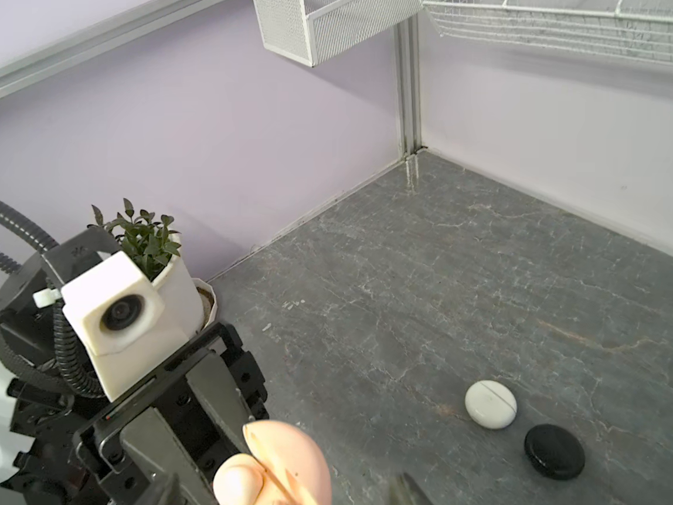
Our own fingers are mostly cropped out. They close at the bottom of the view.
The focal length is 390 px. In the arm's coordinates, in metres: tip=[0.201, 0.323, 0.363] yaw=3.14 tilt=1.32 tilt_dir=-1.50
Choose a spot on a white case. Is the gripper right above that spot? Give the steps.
White case: at (489, 405)
Spot straight below the gripper: below the image
Gap right in the image ≈ 0.143 m
Gap up in the image ≈ 0.188 m
Image right, in the arm's axes = (cos(yaw), sin(yaw)) = (cos(3.14), sin(3.14)) = (-1.000, 0.002)
Image up, in the arm's axes = (-sin(yaw), cos(yaw)) = (-0.002, -1.000)
Move = gap right * image right + gap up * image up = 0.143 * (-1.000, 0.002) + 0.188 * (-0.002, -1.000) = (-0.143, -0.188) m
New position = tip + move = (0.201, 0.323) + (-0.143, -0.188) = (0.058, 0.135) m
Length of the move = sqrt((-0.143)^2 + (-0.188)^2) = 0.236 m
Lined up (within 0.02 m)? 0.236 >= 0.02, so no
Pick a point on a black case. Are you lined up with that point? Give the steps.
Black case: at (554, 451)
Spot straight below the gripper: below the image
Gap right in the image ≈ 0.184 m
Gap up in the image ≈ 0.136 m
Image right, in the arm's axes = (cos(yaw), sin(yaw)) = (cos(3.14), sin(3.14)) = (-1.000, 0.002)
Image up, in the arm's axes = (-sin(yaw), cos(yaw)) = (-0.002, -1.000)
Move = gap right * image right + gap up * image up = 0.184 * (-1.000, 0.002) + 0.136 * (-0.002, -1.000) = (-0.184, -0.136) m
New position = tip + move = (0.201, 0.323) + (-0.184, -0.136) = (0.017, 0.187) m
Length of the move = sqrt((-0.184)^2 + (-0.136)^2) = 0.229 m
Lined up (within 0.02 m)? 0.229 >= 0.02, so no
